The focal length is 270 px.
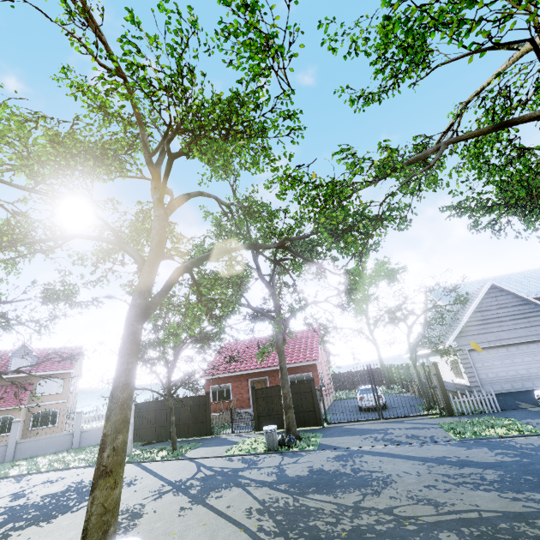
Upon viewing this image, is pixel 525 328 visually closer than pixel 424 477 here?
No

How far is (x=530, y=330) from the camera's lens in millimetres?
15703

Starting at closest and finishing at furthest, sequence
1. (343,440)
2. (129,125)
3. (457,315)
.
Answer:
1. (129,125)
2. (343,440)
3. (457,315)

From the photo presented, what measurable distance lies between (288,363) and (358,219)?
15217 millimetres

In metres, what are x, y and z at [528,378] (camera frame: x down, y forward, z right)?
(5.94, 15.16, 14.20)

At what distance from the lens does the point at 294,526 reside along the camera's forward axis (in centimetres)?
602

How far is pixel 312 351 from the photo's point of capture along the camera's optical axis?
907 inches

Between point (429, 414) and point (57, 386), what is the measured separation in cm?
3417

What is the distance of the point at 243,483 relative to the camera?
8.99 metres

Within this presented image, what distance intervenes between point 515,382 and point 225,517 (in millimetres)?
16936

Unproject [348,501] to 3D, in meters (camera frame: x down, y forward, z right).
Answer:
(5.73, 6.84, 1.94)

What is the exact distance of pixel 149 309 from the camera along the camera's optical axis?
709 cm

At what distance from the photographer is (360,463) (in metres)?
9.40

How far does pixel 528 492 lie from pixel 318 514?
4.68 meters

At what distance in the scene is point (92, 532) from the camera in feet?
16.9

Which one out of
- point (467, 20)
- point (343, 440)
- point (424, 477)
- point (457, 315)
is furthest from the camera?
point (457, 315)

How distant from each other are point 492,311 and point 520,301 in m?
1.63

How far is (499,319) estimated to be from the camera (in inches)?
642

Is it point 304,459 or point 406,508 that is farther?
point 304,459

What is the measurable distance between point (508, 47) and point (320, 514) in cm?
1378

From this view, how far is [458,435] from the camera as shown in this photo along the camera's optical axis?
1069 centimetres

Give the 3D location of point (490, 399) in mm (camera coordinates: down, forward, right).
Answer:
(6495, 13819, 11056)
